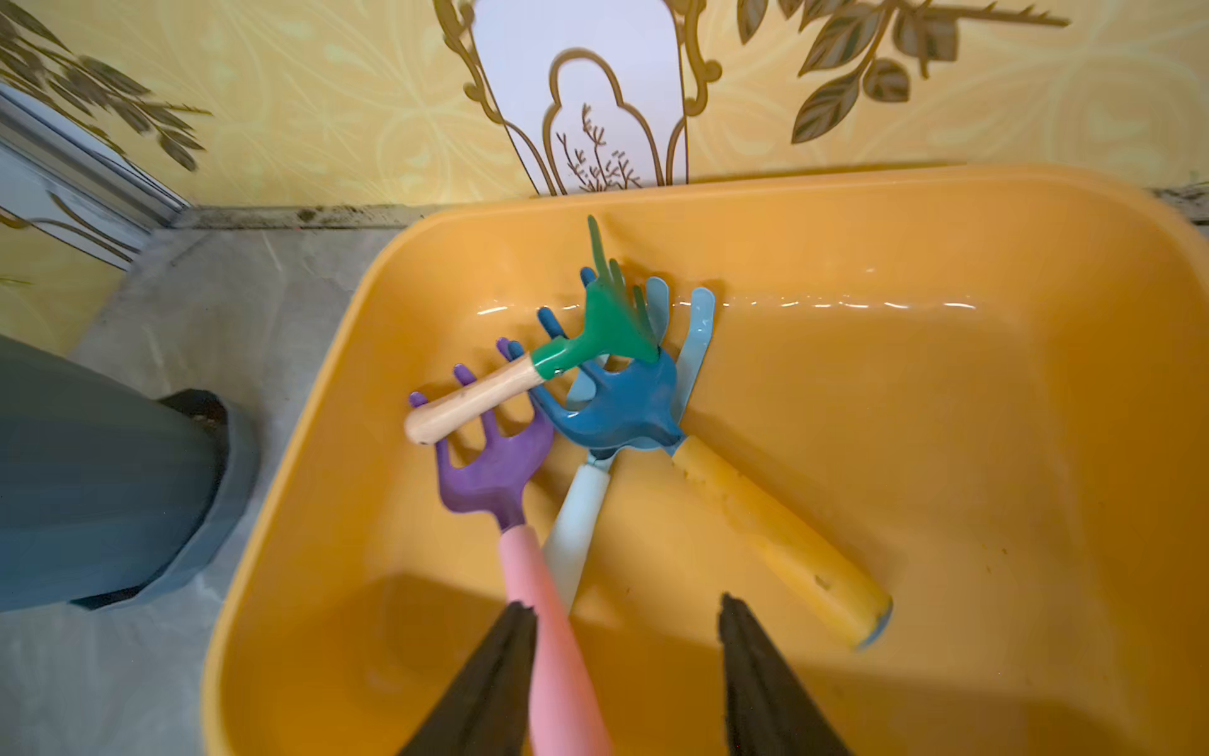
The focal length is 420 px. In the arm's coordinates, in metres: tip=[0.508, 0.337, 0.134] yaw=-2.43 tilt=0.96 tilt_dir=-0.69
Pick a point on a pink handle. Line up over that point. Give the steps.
Pink handle: at (568, 731)
Where the gripper would land: (674, 619)
Offset right in the picture: about -0.030 m
Offset up in the picture: about -0.031 m
Picture right, in the arm's axes = (cos(yaw), sin(yaw)) = (cos(-2.43), sin(-2.43)) = (-0.757, -0.653)
Picture up, in the arm's axes = (-sin(yaw), cos(yaw)) = (0.653, -0.757)
Move = offset right * picture right + offset up * picture up = -0.030 * (-0.757, -0.653) + (-0.031) * (0.653, -0.757) = (0.002, 0.043) m
Target = tip + move = (0.508, 0.337) + (0.002, 0.043) = (0.510, 0.380) m
Length of the move = sqrt(0.002^2 + 0.043^2) = 0.043 m
Lined up to begin with (within 0.02 m)? 0.043 >= 0.02, so no
